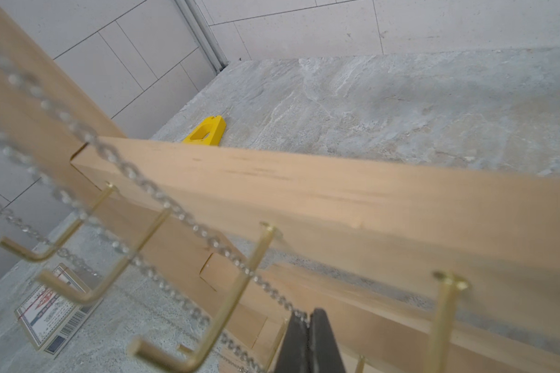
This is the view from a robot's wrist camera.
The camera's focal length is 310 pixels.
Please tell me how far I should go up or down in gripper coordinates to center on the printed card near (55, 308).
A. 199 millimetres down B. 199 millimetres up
A
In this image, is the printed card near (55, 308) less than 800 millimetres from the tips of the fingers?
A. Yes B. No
A
